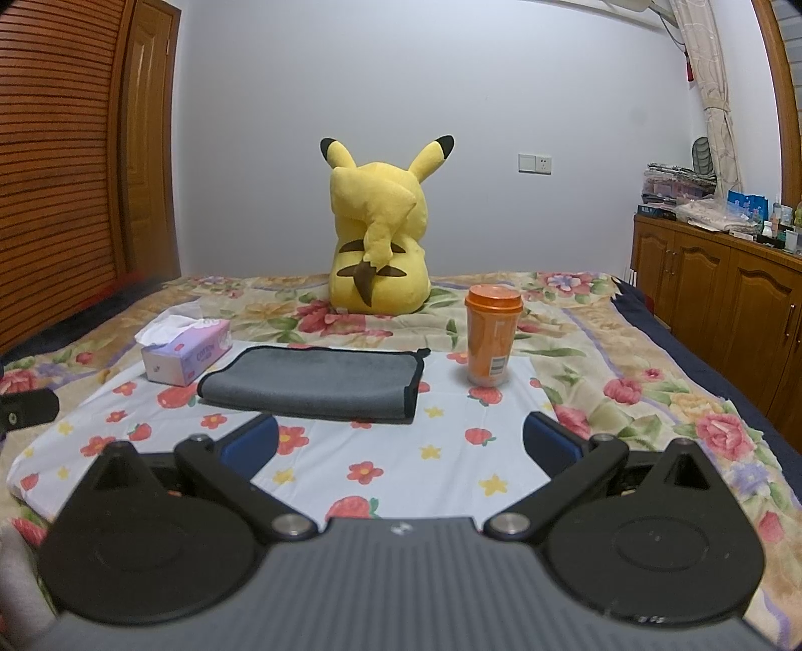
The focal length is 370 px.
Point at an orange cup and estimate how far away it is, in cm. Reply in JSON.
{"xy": [494, 306], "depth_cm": 47.3}
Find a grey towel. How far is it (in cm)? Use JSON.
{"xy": [307, 383], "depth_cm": 49.6}
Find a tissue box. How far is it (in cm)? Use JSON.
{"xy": [176, 362], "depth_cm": 47.6}
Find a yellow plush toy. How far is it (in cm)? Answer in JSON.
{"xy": [380, 274], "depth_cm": 79.9}
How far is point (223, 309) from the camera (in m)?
0.887
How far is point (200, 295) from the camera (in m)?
0.938
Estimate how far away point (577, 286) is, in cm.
99.8
